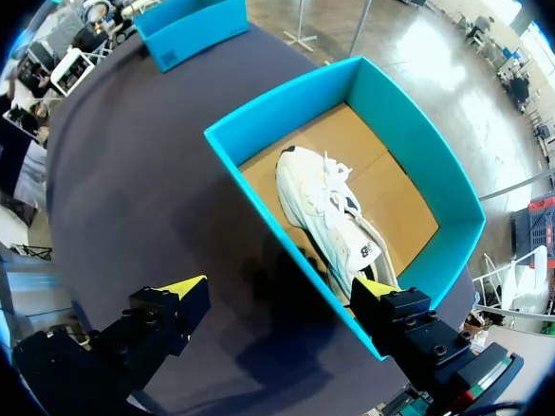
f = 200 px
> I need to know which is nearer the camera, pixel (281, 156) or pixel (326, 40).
Pixel (281, 156).
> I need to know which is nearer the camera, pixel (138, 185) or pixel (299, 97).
Pixel (299, 97).
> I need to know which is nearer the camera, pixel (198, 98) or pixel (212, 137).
Pixel (212, 137).
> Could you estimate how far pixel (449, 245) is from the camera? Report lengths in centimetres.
About 25.9 cm.
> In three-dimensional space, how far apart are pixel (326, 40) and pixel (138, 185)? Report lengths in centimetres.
About 208.1 cm.
